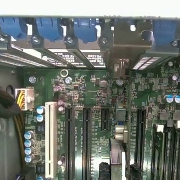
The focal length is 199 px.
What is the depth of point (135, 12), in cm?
7.4
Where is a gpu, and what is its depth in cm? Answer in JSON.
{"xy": [118, 167], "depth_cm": 13.5}
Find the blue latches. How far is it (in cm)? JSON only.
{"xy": [49, 28], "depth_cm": 10.4}
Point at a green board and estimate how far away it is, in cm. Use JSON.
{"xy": [95, 86], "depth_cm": 22.6}
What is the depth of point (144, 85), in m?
0.23
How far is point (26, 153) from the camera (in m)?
0.23
